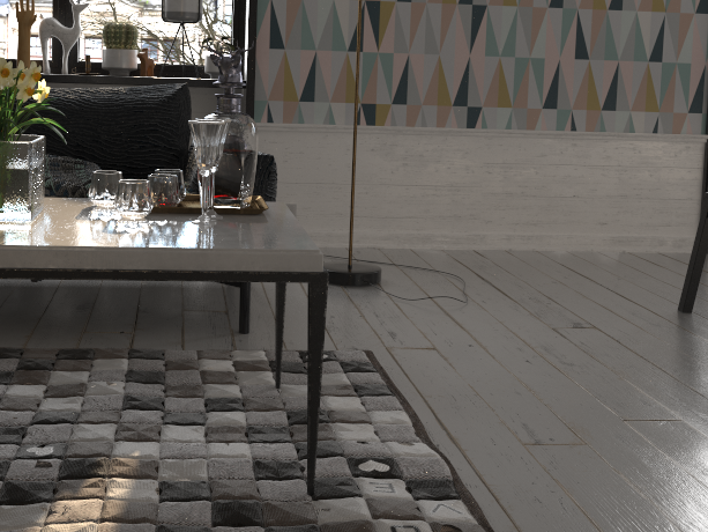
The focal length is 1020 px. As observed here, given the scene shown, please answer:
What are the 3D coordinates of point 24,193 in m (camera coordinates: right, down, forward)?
(-0.70, -0.15, 2.12)

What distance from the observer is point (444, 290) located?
4.12 m

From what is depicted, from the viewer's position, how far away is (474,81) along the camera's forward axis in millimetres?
4964

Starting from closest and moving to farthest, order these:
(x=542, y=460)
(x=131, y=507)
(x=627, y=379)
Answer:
1. (x=131, y=507)
2. (x=542, y=460)
3. (x=627, y=379)

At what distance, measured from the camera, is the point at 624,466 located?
7.81 feet

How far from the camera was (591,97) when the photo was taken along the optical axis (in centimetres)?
508

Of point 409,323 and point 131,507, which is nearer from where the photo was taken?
point 131,507

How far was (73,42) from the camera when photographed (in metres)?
4.68

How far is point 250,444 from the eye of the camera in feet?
7.66

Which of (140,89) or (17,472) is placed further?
(140,89)

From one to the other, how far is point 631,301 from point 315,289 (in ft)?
7.92

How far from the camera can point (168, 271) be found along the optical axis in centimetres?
192

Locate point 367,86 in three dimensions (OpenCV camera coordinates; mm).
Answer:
(68, -865, 4885)

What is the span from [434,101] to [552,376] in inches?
87.3

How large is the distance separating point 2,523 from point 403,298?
2.23 m

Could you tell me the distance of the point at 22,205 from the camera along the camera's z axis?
6.97 feet

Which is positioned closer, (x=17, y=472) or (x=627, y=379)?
(x=17, y=472)

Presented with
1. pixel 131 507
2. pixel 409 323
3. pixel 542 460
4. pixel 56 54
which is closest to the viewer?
pixel 131 507

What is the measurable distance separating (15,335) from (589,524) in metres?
1.87

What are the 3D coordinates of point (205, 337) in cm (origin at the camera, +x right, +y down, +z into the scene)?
(-47, 22, 326)

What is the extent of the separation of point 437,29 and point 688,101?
1.33 meters

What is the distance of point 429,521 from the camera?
198 centimetres

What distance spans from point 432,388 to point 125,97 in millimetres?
1633
